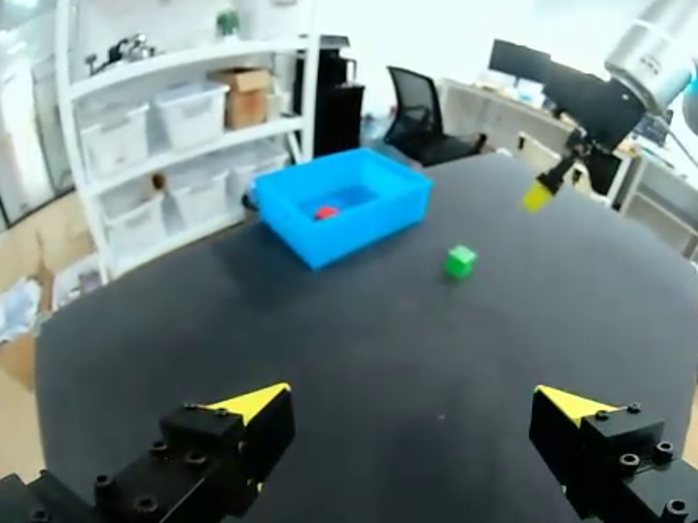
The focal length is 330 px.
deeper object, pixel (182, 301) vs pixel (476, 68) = Pixel (476, 68).
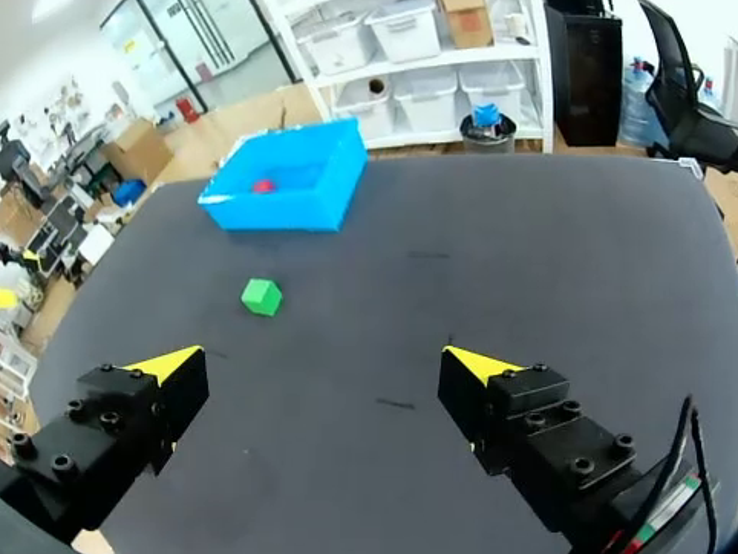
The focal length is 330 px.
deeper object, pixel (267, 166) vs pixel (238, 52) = Pixel (238, 52).
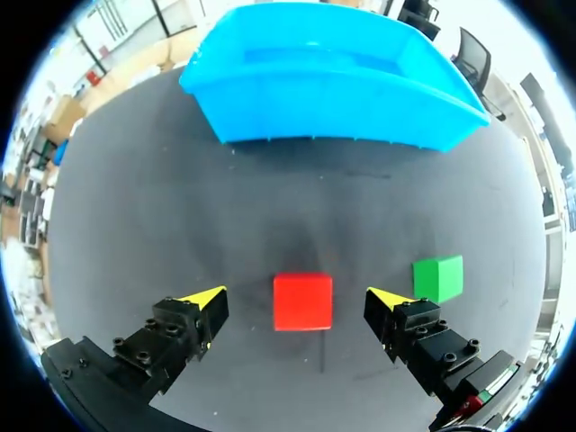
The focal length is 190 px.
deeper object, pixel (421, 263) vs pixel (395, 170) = Pixel (395, 170).
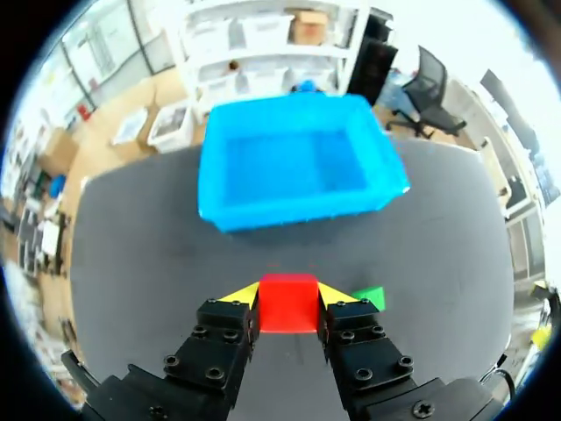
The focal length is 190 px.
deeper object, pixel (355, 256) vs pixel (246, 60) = Pixel (246, 60).
